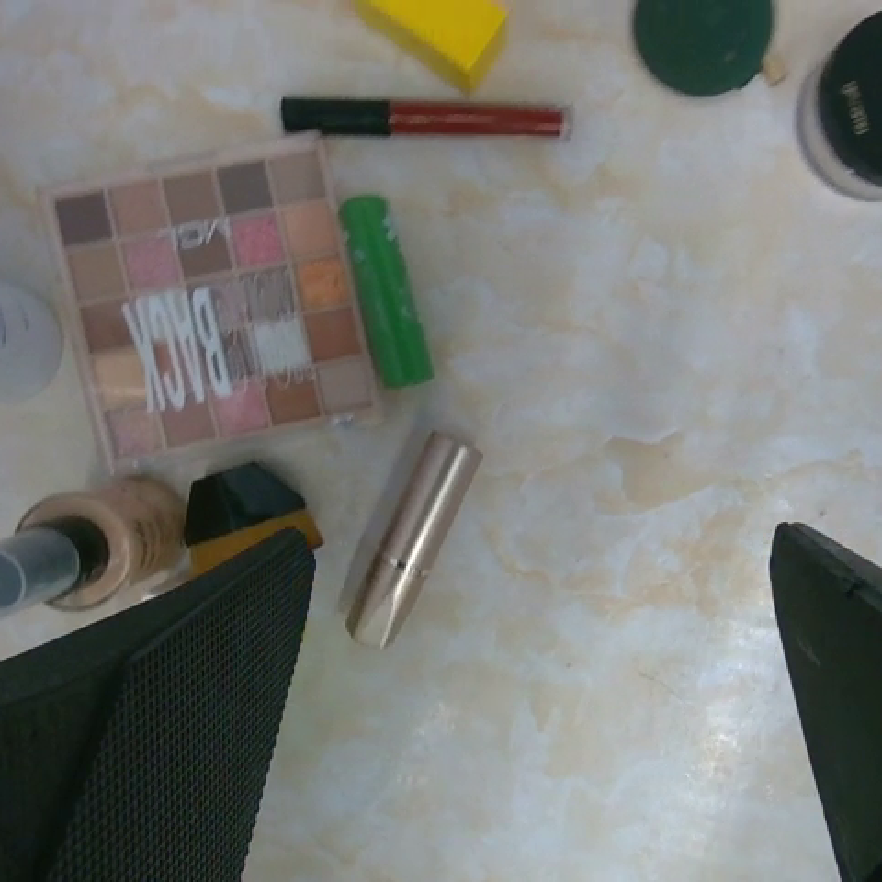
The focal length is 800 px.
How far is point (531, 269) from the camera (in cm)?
30.0
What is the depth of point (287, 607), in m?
0.134
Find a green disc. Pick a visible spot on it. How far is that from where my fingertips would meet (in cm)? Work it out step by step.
Where the fingertips would meet: pixel (540, 544), depth ≈ 14.9 cm
Green disc: pixel (702, 37), depth ≈ 29.1 cm
Forward = object depth - fingertip depth = 29.1 - 14.9 = 14.2 cm
Right of the fingertips ≈ 6.0 cm
Down from the fingertips ≈ -16.8 cm
Distance = sqrt(forward^2 + right^2 + down^2) = sqrt(14.2^2 + 6.0^2 + (-16.8)^2) = 22.8 cm
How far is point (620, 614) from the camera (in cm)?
30.8
